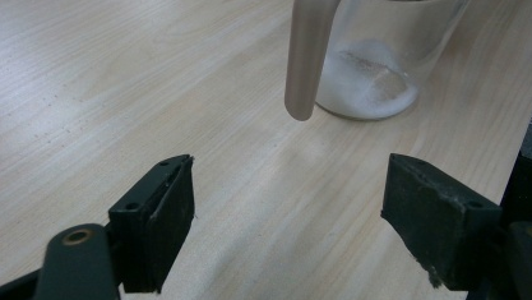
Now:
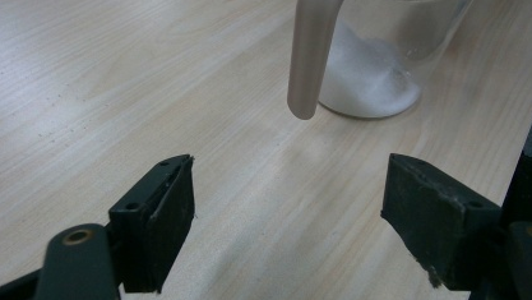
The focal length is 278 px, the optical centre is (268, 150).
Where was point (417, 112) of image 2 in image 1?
[415, 113]
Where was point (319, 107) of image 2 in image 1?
[316, 108]
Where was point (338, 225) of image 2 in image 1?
[335, 226]
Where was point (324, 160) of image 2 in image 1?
[322, 161]
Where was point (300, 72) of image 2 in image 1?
[297, 72]
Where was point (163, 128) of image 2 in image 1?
[160, 128]
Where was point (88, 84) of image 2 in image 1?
[85, 85]
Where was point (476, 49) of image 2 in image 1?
[473, 50]
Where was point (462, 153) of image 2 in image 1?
[459, 154]
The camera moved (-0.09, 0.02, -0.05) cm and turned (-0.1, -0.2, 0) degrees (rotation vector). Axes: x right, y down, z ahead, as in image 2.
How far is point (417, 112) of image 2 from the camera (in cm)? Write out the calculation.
In image 1: (415, 113)
Lens distortion: small
Without the rotation = (415, 113) rotated by (0.1, 0.2, 0) degrees = (416, 112)
Disparity in x = 416 − 417 = -1 px, too small to triangulate
Depth by eye ≈ 17.9 cm
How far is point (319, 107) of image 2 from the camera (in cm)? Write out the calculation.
In image 1: (316, 108)
Lens distortion: small
Without the rotation = (316, 108) rotated by (0.1, 0.2, 0) degrees = (317, 107)
Disparity in x = 317 − 319 = -2 px, too small to triangulate
Depth by eye ≈ 18.3 cm
